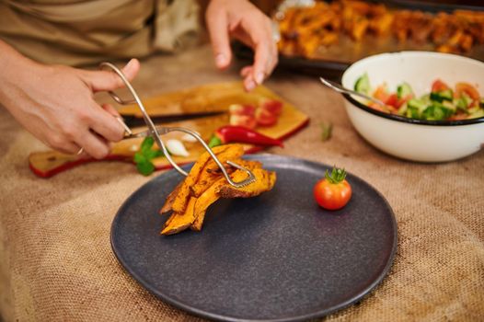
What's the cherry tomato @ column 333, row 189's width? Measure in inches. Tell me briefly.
My estimate is 1.4 inches.
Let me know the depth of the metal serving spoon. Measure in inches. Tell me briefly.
Maybe 31.6 inches.
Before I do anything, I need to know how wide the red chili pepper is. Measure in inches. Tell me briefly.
Best guess: 0.7 inches.
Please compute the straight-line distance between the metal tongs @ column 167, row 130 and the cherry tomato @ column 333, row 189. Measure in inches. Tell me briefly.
6.9 inches or so.
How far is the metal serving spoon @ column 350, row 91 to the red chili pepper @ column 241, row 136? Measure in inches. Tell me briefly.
That's roughly 5.4 inches.
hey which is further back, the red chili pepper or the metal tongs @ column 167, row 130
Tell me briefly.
The red chili pepper, by depth.
